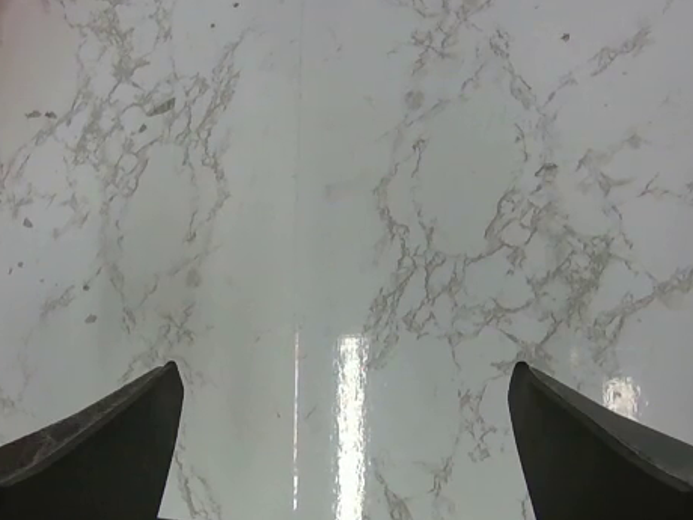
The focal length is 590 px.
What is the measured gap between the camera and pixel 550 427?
11.8cm

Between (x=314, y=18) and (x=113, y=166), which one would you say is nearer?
(x=314, y=18)

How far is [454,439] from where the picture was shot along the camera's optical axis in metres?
0.343

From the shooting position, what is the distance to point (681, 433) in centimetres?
30.6

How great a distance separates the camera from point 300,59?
41.8cm

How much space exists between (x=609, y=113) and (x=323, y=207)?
18.2 centimetres

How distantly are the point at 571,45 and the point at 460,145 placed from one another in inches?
3.41

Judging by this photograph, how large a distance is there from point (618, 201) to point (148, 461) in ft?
0.981

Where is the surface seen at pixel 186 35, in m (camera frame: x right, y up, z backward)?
(-0.121, 0.168, -0.454)

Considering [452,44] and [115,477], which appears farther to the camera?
[452,44]

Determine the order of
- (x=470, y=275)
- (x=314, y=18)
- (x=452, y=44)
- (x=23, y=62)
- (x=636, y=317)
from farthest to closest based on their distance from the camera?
(x=23, y=62) > (x=314, y=18) > (x=452, y=44) > (x=470, y=275) > (x=636, y=317)

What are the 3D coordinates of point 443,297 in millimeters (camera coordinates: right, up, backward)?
(59, -23, -359)

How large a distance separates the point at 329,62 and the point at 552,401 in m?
0.339

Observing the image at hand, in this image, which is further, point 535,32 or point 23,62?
point 23,62

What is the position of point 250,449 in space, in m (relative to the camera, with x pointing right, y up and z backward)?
(-0.064, -0.126, -0.384)

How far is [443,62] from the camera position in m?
0.383

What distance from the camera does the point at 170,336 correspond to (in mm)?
417

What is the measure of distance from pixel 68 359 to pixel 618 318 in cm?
38.5

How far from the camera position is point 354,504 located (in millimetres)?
356

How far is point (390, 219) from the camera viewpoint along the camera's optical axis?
1.240ft

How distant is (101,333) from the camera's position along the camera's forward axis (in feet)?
1.435

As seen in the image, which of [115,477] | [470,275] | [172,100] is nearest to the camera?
[115,477]

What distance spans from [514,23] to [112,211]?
313 millimetres
